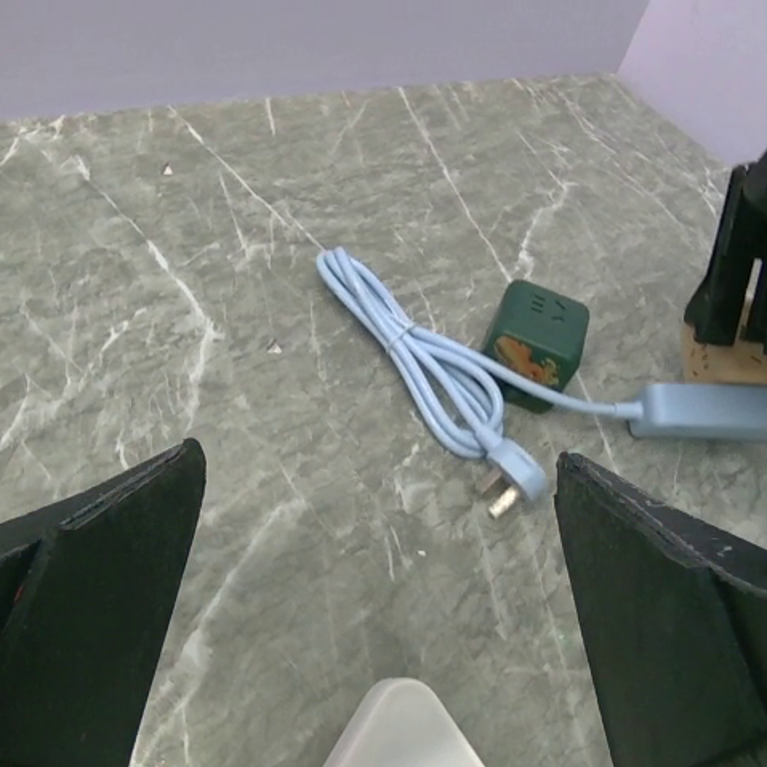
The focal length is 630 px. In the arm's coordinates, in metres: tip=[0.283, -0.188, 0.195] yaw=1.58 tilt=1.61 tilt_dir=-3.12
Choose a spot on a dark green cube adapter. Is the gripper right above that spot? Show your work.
Dark green cube adapter: at (538, 327)
Going straight down, the gripper lands at: (301, 686)
Offset right in the image ≈ 0.118 m
Offset up in the image ≈ 0.206 m
Image right, in the arm's axes = (cos(yaw), sin(yaw)) = (cos(1.58), sin(1.58)) = (-0.009, 1.000)
Image up, in the arm's axes = (-sin(yaw), cos(yaw)) = (-1.000, -0.009)
Move = offset right · image right + offset up · image up = 0.118 · (-0.009, 1.000) + 0.206 · (-1.000, -0.009) = (-0.207, 0.116) m
Target = tip + move = (0.283, -0.188) + (-0.207, 0.116) = (0.076, -0.072) m
Distance to move = √((-0.207)² + 0.116²) = 0.237 m
Lined up (within 0.02 m)? 0.237 ≥ 0.02, so no
